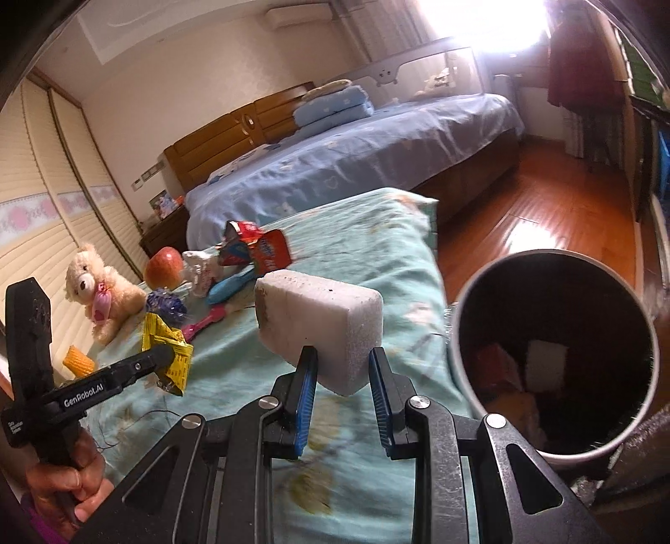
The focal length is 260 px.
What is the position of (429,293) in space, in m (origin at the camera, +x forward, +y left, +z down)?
(0.215, -0.077, 0.005)

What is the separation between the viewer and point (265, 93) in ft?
6.910

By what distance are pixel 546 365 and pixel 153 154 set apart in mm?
2913

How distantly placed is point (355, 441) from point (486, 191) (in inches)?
57.99

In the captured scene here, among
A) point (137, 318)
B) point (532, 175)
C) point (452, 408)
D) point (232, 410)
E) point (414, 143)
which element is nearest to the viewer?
point (452, 408)

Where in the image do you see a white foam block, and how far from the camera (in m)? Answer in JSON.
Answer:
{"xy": [323, 322], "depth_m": 0.113}

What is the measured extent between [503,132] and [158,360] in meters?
1.624

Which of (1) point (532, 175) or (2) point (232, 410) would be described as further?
(1) point (532, 175)

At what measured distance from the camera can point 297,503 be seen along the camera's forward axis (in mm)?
106

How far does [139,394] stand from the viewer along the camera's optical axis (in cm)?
23.3

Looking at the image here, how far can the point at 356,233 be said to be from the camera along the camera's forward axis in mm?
310

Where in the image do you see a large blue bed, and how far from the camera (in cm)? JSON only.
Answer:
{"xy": [356, 155], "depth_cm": 65.8}

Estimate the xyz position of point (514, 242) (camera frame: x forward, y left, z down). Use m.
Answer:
(0.857, -0.703, -0.179)

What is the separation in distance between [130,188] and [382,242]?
2.707 metres

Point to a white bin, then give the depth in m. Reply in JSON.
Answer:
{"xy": [461, 347], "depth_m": 0.173}

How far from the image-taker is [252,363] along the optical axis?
8.28 inches

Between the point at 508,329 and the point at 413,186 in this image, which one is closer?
the point at 508,329

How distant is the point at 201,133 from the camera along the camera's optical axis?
6.267ft

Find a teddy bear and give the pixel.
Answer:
(101, 289)

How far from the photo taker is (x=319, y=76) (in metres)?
2.292

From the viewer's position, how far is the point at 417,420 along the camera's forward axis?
7.2 centimetres
